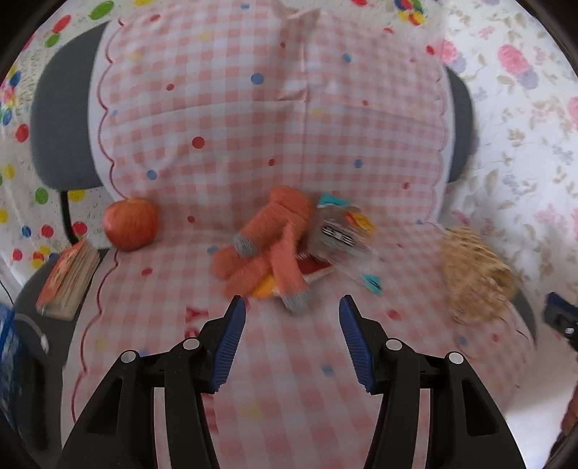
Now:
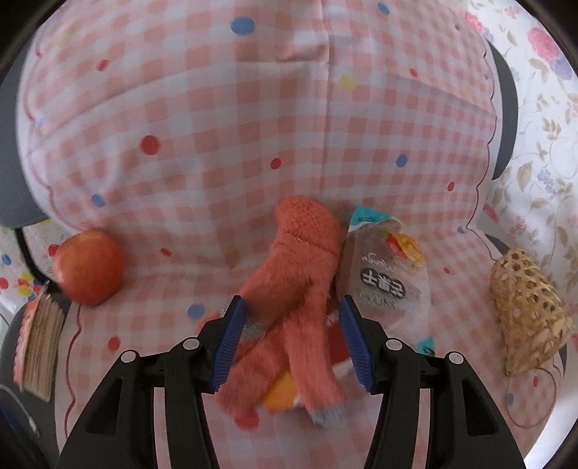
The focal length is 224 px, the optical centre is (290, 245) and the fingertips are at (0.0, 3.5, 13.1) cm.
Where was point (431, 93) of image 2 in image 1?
[380, 115]
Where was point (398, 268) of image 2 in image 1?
[350, 230]
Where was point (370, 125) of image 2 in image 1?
[333, 139]
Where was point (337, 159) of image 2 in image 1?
[311, 161]
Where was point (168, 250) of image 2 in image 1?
[194, 217]
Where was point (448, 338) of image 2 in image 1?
[395, 284]
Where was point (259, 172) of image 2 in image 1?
[261, 166]
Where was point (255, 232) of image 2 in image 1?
[255, 208]
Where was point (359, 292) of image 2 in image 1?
[320, 237]
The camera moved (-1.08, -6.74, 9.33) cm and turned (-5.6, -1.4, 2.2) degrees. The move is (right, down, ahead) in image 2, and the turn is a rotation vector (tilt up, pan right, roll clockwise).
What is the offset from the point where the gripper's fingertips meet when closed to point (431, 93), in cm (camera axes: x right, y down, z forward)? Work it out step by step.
In image 1: (380, 115)
Lens distortion: too large to triangulate
Depth ≈ 14.9 cm
Right of the camera ≈ 13.9 cm
Down from the camera ≈ -15.1 cm
Offset = (right, down, depth) − fingertips = (13.9, -15.1, 14.9) − (0.0, 3.5, 13.1) = (13.9, -18.6, 1.8) cm
Is that point where the fingertips would close? no
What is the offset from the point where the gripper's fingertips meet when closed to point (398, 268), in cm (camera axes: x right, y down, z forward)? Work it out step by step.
In image 1: (350, 230)
Lens distortion: small
With the camera's turn undone = (350, 230) rotated by (5.6, 1.4, -2.2) degrees = (356, 205)
Shift in y = 205 − 268 = -63 px
Pixels from centre = 205 − 245 = -40 px
Depth = (focal length × move down − pixels from centre × move ahead) ÷ shift = (224 × (-6.74) − (-40) × 9.33) ÷ (-63) = (-1509.76 − (-373.2)) ÷ (-63) = -1136.56 ÷ (-63) = 18.0 cm
Right of the camera ≈ 9.4 cm
Down from the camera ≈ 2.0 cm
Offset = (right, down, depth) − fingertips = (9.4, 2.0, 18.0) − (0.0, 3.5, 13.1) = (9.4, -1.5, 4.9) cm
Is that point where the fingertips would close? no
